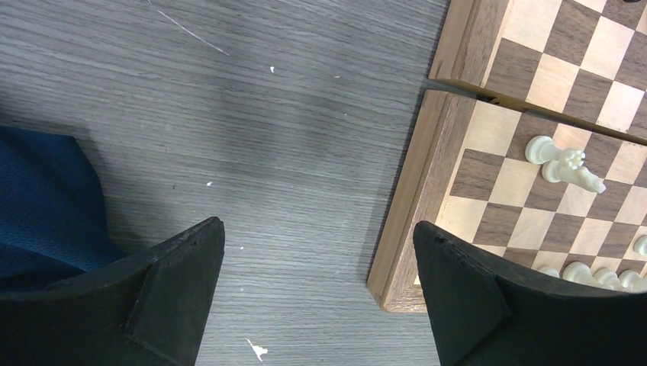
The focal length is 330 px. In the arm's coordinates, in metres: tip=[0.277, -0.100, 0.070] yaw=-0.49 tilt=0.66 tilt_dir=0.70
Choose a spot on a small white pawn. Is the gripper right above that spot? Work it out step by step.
Small white pawn: at (542, 152)
Going straight down, the gripper lands at: (293, 190)
Error right in the picture ~ 0.144 m
Error up in the picture ~ 0.023 m
Picture right, in the arm's axes = (cos(yaw), sin(yaw)) = (cos(-0.49), sin(-0.49)) = (0.882, -0.471)
Picture up, in the arm's axes = (-sin(yaw), cos(yaw)) = (0.471, 0.882)
Move = error right * picture right + error up * picture up = 0.144 * (0.882, -0.471) + 0.023 * (0.471, 0.882) = (0.138, -0.048) m
New position = tip + move = (0.277, -0.100) + (0.138, -0.048) = (0.415, -0.148) m
Distance to move = sqrt(0.138**2 + (-0.048)**2) = 0.146 m
Lined up (within 0.02 m)? 0.146 >= 0.02, so no
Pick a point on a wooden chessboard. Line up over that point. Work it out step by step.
Wooden chessboard: at (472, 188)
Going straight down, the gripper lands at: (293, 190)
Error right in the picture ~ 0.106 m
Error up in the picture ~ 0.001 m
Picture right, in the arm's axes = (cos(yaw), sin(yaw)) = (cos(-0.49), sin(-0.49)) = (0.882, -0.471)
Picture up, in the arm's axes = (-sin(yaw), cos(yaw)) = (0.471, 0.882)
Move = error right * picture right + error up * picture up = 0.106 * (0.882, -0.471) + 0.001 * (0.471, 0.882) = (0.094, -0.049) m
New position = tip + move = (0.277, -0.100) + (0.094, -0.049) = (0.371, -0.149) m
Distance to move = sqrt(0.094**2 + (-0.049)**2) = 0.106 m
Lined up before moving (within 0.02 m)? 0.106 >= 0.02, so no
